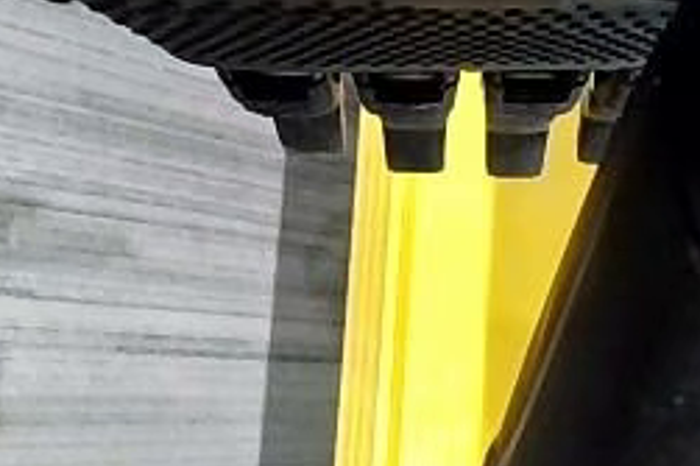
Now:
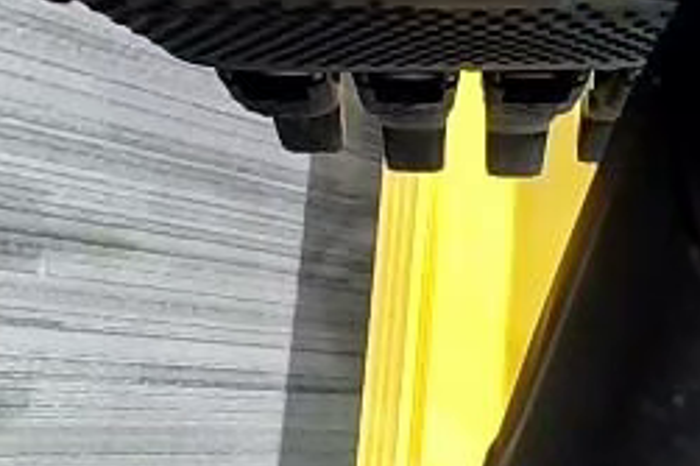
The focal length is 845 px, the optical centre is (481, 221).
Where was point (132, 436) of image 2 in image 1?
[110, 406]
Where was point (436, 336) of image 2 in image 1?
[414, 299]
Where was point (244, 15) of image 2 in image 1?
on the gripper
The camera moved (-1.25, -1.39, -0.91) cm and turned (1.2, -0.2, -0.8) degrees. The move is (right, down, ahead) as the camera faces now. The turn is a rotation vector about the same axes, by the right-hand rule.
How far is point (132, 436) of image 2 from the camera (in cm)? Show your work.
Same point in image 1: (110, 406)
Lens distortion: small
Corrected for the turn = (110, 406) rotated by (-1.2, 0.2, 0.8) degrees = (109, 419)
Shift in x = 109 − 132 = -23 px
Pixels from centre = 109 − 481 = -372 px
Depth = (focal length × move right − pixels from centre × move ahead) ÷ shift = (845 × (-1.25) − (-372) × (-0.91)) ÷ (-23) = (-1056.25 − 338.52) ÷ (-23) = -1394.77 ÷ (-23) = 60.6 cm
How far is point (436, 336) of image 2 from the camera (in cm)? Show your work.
Same point in image 1: (414, 299)
Lens distortion: small
Corrected for the turn = (414, 299) rotated by (-1.2, 0.2, 0.8) degrees = (416, 316)
Shift in x = 416 − 436 = -20 px
Pixels from centre = 416 − 481 = -65 px
Depth = (focal length × move right − pixels from centre × move ahead) ÷ shift = (845 × (-1.25) − (-65) × (-0.91)) ÷ (-20) = (-1056.25 − 59.15) ÷ (-20) = -1115.4 ÷ (-20) = 55.8 cm
